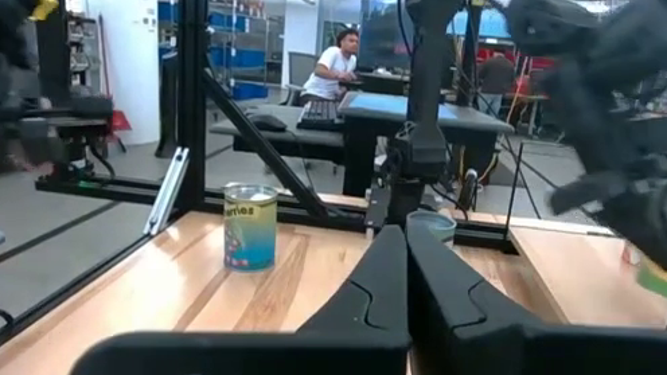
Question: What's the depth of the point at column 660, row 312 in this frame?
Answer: 454 mm.

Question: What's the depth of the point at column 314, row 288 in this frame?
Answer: 550 mm.

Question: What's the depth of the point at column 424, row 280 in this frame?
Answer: 76 mm.

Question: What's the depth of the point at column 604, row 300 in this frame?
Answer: 473 mm.

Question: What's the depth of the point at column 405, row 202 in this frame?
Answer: 702 mm.

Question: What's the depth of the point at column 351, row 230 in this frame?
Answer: 735 mm.

